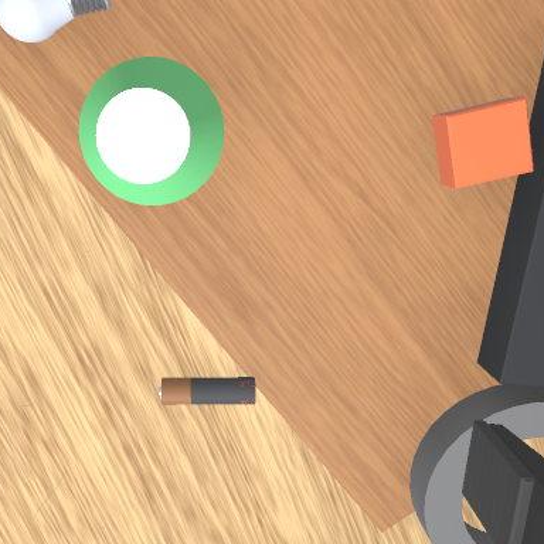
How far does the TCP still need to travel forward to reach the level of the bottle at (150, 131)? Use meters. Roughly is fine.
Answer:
Ignoring sideways offset, the bottle at (150, 131) is ahead of the fingertips along the gripper's pointing direction by 0.09 meters.
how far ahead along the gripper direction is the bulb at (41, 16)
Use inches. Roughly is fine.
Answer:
Along where the gripper points, the separation between its tips and the bulb at (41, 16) is 7 inches.
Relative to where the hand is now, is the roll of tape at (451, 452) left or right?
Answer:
For alignment with the roll of tape at (451, 452), the direction of travel is right.
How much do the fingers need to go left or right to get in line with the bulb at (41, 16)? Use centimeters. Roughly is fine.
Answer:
Lining my fingers up with the bulb at (41, 16) takes a sideways move of 7 centimeters to the left.
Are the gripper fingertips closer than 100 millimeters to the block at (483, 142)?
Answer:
No.
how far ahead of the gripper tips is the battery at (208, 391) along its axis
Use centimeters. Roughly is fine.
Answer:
The forward offset of the battery at (208, 391) from the gripper's fingertips along the approach axis is 19 centimeters.
